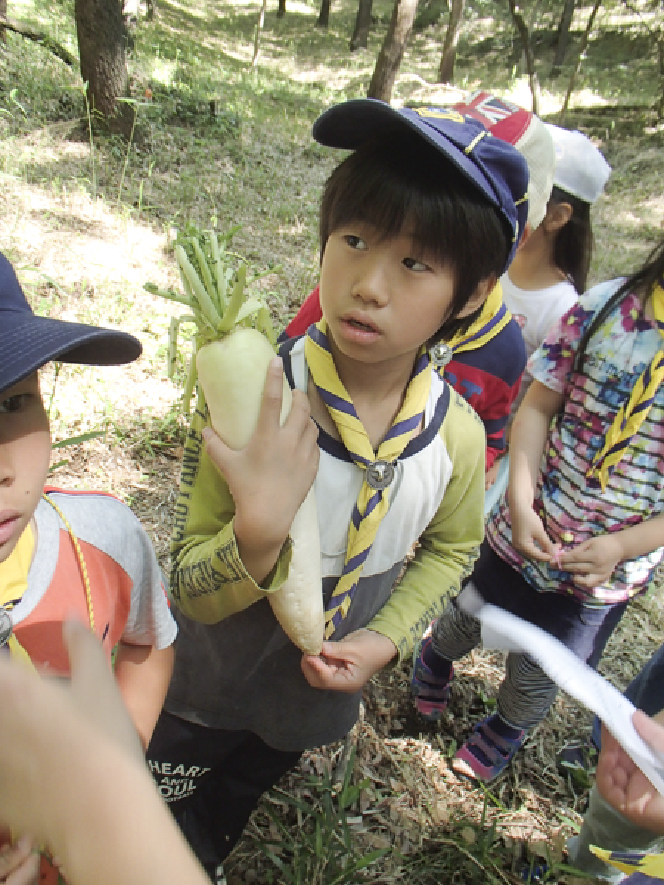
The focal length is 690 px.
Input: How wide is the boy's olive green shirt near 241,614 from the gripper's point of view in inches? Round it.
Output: Somewhere near 13 inches.
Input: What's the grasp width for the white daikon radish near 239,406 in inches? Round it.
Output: I'd say 4 inches.
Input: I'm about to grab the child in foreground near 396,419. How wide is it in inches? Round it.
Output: I'd estimate 11 inches.
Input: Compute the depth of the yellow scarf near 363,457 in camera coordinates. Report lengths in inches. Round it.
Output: The yellow scarf near 363,457 sits about 26 inches away.
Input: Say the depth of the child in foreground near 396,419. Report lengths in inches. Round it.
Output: Depth: 27 inches.
